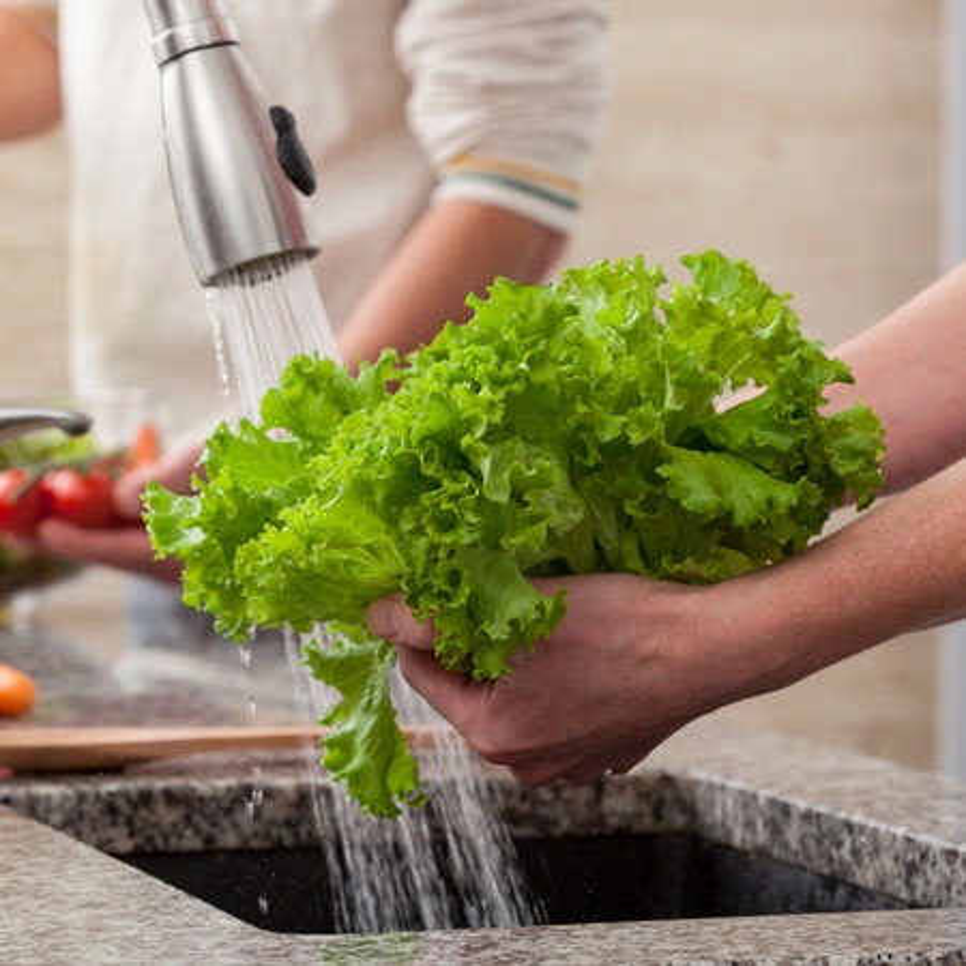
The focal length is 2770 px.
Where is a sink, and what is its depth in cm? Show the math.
Location: (548, 872)
Edges: (123, 859), (909, 904)
Span in pixels = √((909 − 123)² + (904 − 859)²) = 787 px
Physical span ≈ 37.6 cm
Depth = focal length × physical span ÷ span in pixels = 2770 × 37.6 ÷ 787 = 132.3 cm
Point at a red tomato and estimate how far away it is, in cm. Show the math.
Location: (80, 496)
Edges: (41, 484), (116, 516)
Span in pixels = √((116 − 41)² + (516 − 484)²) = 82 px
Physical span ≈ 5.8 cm
Depth = focal length × physical span ÷ span in pixels = 2770 × 5.8 ÷ 82 = 195.9 cm
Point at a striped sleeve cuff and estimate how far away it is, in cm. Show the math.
Location: (511, 189)
Edges: (443, 172), (578, 207)
Span in pixels = √((578 − 443)² + (207 − 172)²) = 139 px
Physical span ≈ 9.1 cm
Depth = focal length × physical span ÷ span in pixels = 2770 × 9.1 ÷ 139 = 181.3 cm
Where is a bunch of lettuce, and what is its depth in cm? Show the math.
Location: (516, 477)
Edges: (187, 593), (844, 368)
Span in pixels = √((844 − 187)² + (593 − 368)²) = 694 px
Physical span ≈ 26.7 cm
Depth = focal length × physical span ÷ span in pixels = 2770 × 26.7 ÷ 694 = 106.6 cm
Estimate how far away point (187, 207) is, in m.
1.228
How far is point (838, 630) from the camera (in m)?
1.048
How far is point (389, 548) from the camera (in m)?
1.055
